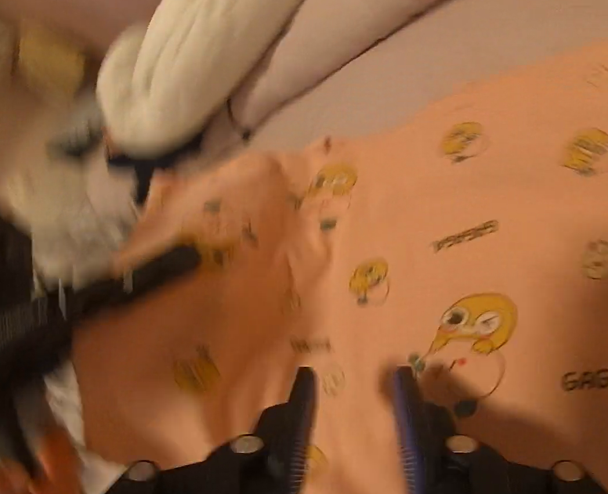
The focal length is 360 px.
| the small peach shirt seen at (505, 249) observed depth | 5.1 inches |
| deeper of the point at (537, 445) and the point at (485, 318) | The point at (485, 318) |
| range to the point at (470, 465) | 2.6 inches |
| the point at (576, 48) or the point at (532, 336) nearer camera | The point at (532, 336) |
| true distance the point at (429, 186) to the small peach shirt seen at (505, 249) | 2.2 inches |
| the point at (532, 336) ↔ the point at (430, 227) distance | 2.8 inches |
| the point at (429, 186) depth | 6.8 inches |
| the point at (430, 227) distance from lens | 6.4 inches |
